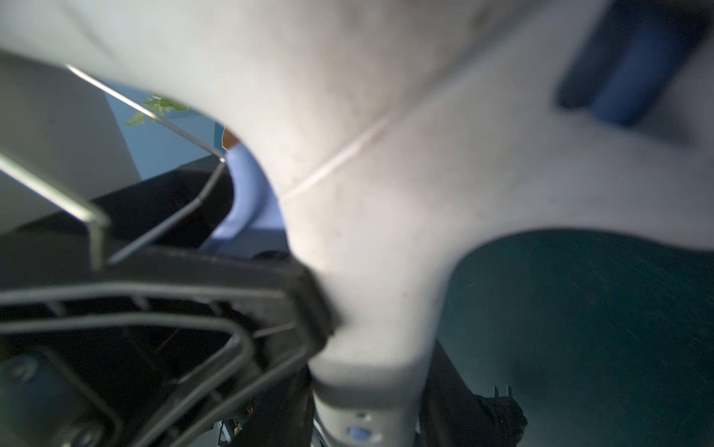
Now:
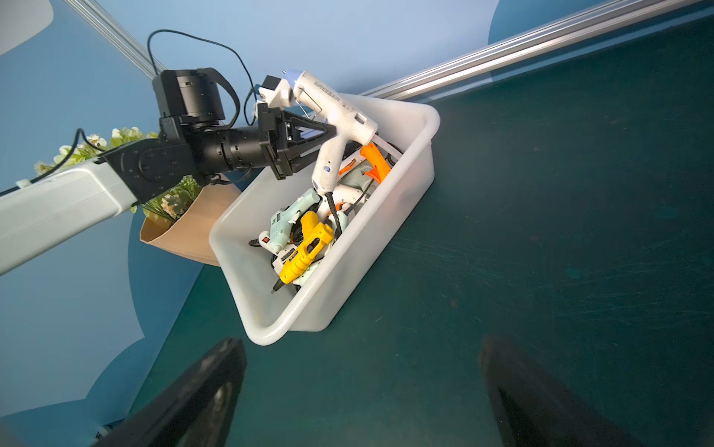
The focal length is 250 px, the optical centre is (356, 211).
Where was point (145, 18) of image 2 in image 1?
out of view
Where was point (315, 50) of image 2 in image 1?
out of view
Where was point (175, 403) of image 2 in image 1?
on the gripper
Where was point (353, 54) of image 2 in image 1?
out of view
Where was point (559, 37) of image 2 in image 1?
out of view
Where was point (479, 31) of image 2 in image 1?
out of view
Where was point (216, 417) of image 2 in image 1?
on the gripper
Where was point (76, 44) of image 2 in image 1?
out of view
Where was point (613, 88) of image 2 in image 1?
out of view
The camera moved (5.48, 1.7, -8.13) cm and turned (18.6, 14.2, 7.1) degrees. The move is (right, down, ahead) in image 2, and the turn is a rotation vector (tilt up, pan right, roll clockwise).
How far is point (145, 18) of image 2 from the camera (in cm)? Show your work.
Same point in image 1: out of view, so can't triangulate
Depth ≈ 57.1 cm
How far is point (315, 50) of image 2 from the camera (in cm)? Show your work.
Same point in image 1: out of view, so can't triangulate
Depth ≈ 55.6 cm
